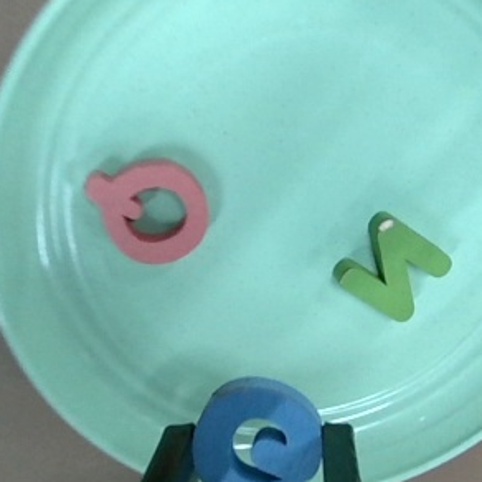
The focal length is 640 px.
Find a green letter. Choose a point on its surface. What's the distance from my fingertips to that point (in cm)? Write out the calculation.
Where the fingertips would meet: pixel (256, 458), depth ≈ 16.4 cm
Green letter: pixel (393, 269), depth ≈ 21.6 cm
Forward = object depth − fingertip depth = 21.6 − 16.4 = 5.2 cm
Right of the fingertips ≈ 4.3 cm
Down from the fingertips ≈ -4.5 cm
Distance = √(forward² + right² + down²) = √(5.2² + 4.3² + (-4.5)²) = 8.1 cm
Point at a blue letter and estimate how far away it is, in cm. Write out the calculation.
Location: (258, 441)
Opposite edges: (202, 413), (314, 476)
Size in pixels = √((314 − 202)² + (476 − 413)²) = 129 px
True size ≈ 3.0 cm
Distance from the camera = focal length × true size ÷ size in pixels = 640 × 3.0 ÷ 129 = 14.9 cm
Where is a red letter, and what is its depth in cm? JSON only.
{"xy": [154, 212], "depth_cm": 20.1}
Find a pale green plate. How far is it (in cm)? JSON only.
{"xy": [296, 7], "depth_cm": 18.8}
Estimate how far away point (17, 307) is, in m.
0.184
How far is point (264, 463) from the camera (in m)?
0.145
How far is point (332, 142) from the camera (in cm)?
20.5
